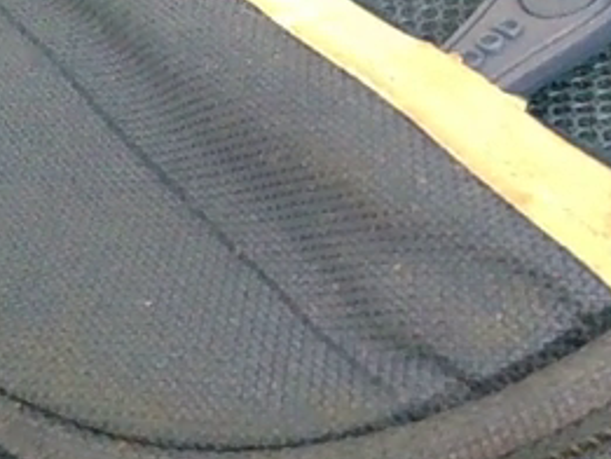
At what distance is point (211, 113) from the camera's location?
0.097 metres

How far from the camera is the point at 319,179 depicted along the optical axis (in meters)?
0.089

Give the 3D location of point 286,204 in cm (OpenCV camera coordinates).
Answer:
(-0.2, -0.2, 9.0)

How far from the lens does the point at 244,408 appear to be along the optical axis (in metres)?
0.081

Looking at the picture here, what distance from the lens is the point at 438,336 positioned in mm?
79

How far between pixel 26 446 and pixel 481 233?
4.6cm

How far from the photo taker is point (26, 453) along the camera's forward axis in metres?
0.087

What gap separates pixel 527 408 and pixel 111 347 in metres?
0.040

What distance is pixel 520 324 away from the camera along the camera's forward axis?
7.7 cm

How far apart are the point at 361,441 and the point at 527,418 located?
14 millimetres

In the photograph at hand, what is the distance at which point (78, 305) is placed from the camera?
0.302 ft

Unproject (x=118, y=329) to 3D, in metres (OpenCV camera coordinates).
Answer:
(-0.018, 0.010, 0.089)

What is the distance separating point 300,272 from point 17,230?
0.033 metres

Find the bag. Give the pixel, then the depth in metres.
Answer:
(76, 176), 0.101 metres

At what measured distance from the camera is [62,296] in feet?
0.306
